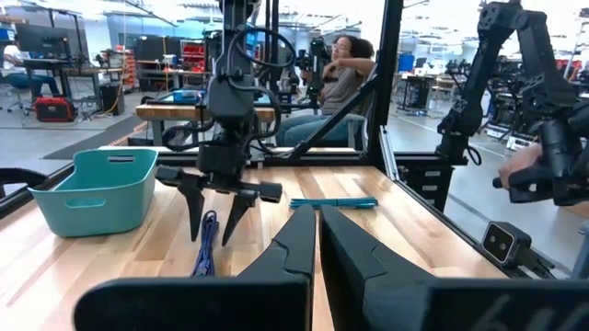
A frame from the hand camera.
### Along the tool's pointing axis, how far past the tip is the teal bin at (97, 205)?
It's 27.0 centimetres.

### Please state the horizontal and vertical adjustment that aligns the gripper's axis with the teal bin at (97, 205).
To line the gripper up with the teal bin at (97, 205) in its own frame, it should move 28.8 centimetres to the left and 13.4 centimetres down.

